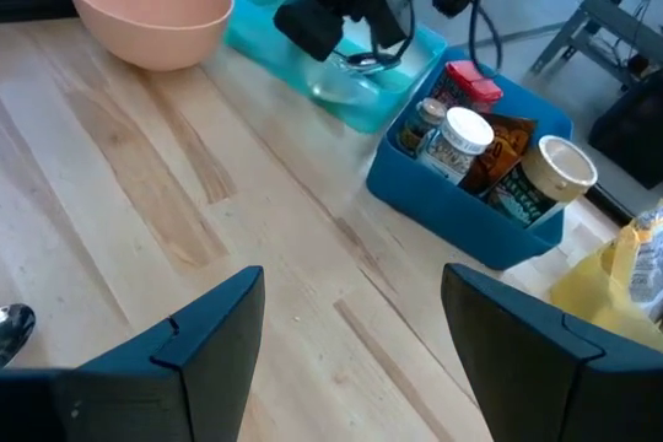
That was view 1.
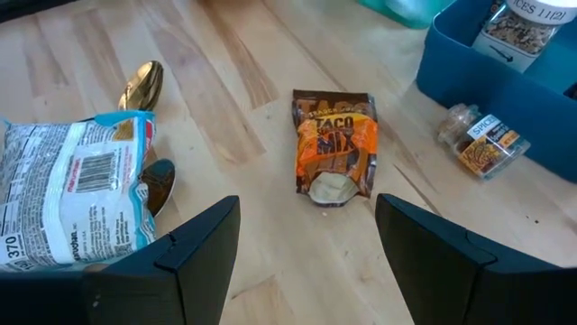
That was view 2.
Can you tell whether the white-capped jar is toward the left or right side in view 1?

right

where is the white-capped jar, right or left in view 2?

right

